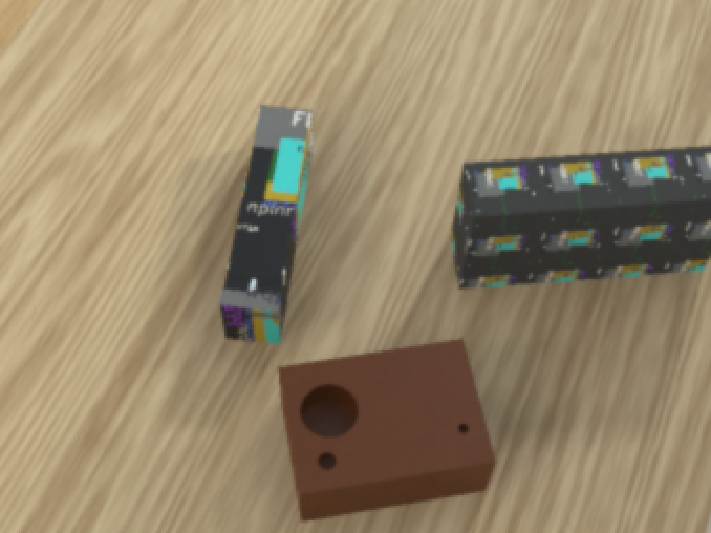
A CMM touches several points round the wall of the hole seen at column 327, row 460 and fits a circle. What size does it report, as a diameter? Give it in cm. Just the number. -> 1.2
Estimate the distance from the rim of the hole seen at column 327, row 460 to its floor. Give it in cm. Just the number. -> 1.0
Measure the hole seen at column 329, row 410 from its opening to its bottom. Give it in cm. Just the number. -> 2.5
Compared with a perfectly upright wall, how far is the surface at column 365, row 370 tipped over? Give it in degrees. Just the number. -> 90
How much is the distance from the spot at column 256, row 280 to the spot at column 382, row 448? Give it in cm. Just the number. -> 15.7
